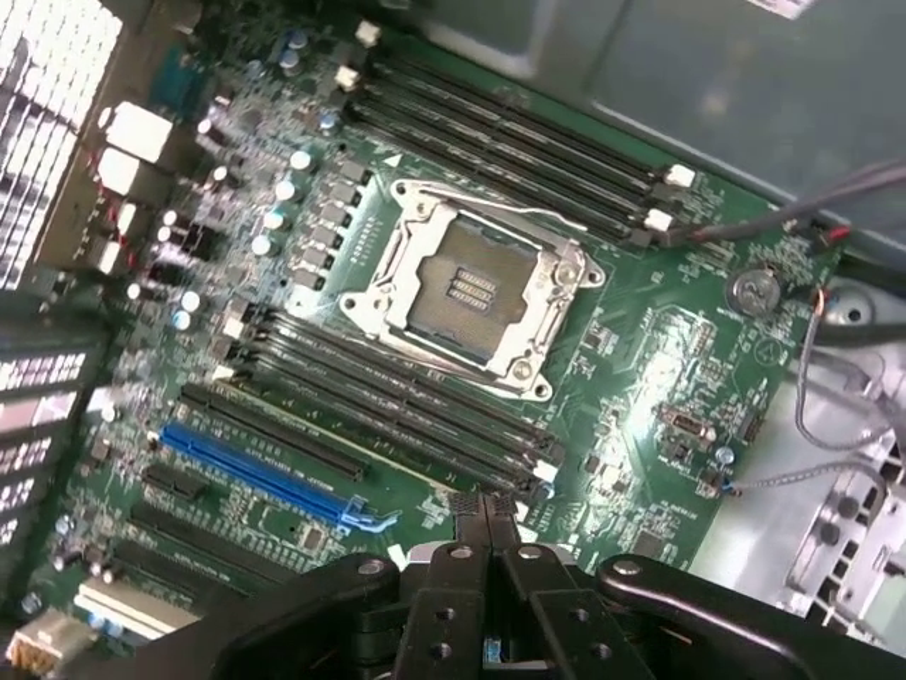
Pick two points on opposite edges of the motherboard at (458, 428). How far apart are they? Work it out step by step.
Real span: about 29.4 cm
Edge pixels: (120, 280), (703, 536)
Span in the image = sqrt((703 - 120)^2 + (536 - 280)^2) = 637 px
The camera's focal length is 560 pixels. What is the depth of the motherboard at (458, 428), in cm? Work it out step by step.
Distance from the camera = focal length * real span / span in the image = 560 * 29.4 / 637 = 25.8 cm
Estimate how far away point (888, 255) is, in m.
0.251
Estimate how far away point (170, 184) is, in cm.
25.3
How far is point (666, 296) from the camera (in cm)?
25.0
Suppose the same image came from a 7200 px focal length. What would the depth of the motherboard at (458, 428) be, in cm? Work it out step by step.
Distance from the camera = focal length * real span / span in the image = 7200 * 29.4 / 637 = 332.3 cm
